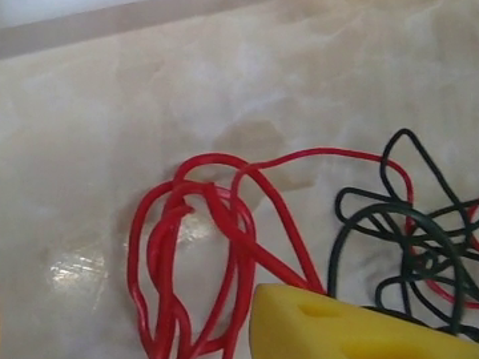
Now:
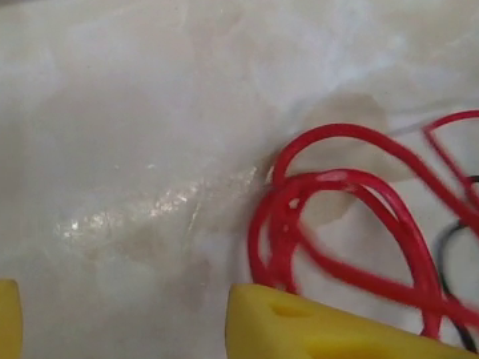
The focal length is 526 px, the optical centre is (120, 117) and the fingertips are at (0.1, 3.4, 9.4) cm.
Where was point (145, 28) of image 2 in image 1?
[85, 77]
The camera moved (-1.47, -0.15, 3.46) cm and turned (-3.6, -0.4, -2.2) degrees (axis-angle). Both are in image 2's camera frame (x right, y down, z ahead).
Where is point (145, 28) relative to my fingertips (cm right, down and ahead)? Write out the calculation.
Match in image 1: (85, 77)
Lens distortion: small
Corrected for the turn = (85, 77) rotated by (3.6, 0.4, 2.2) degrees = (91, 42)
Parallax in x = 91 - 145 = -54 px
Pixels from centre = 91 - 120 = -29 px
Depth = (focal length · move right - pixels from centre · move ahead) / parallax = (526 · (-1.47) - (-29) · 3.46) / (-54) = (-773.22 - (-100.34)) / (-54) = -672.88 / (-54) = 12.5 cm
Right of the camera = (x - centre x) · depth / focal length = (145 - 120) · 12.5 / 526 = 0.6 cm
Down from the camera = (y - centre y) · depth / focal length = (28 - 117) · 12.5 / 526 = -2.1 cm
From the fingertips = (right, down, depth) - fingertips = (0.6, -2.1, 12.5) - (0.1, 3.4, 9.4) = (0.5, -5.5, 3.1) cm
Is that point where the fingertips would close? no
